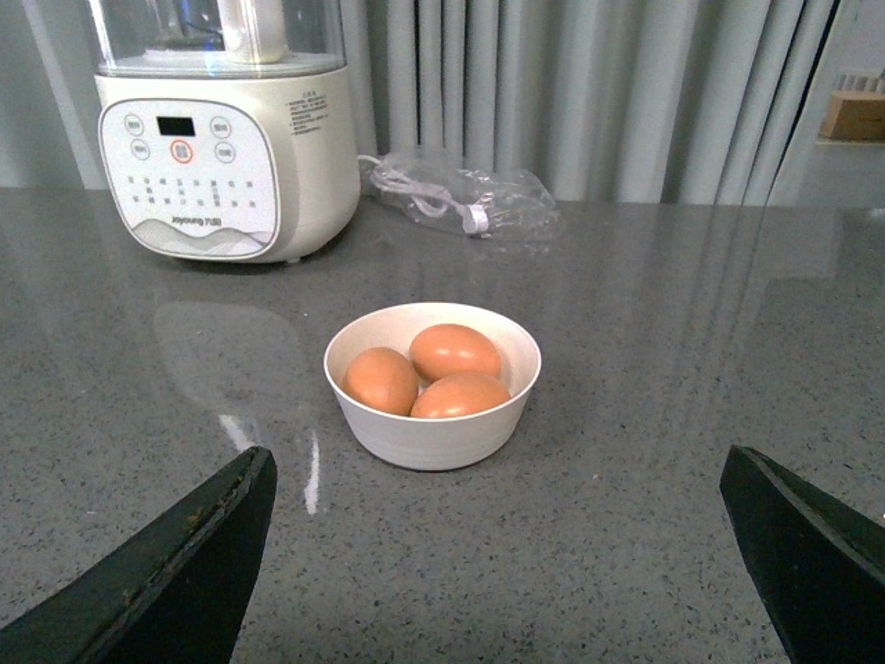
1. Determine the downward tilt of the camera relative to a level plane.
30°
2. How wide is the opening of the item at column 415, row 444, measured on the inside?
109 mm
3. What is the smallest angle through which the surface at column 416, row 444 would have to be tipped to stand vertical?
16°
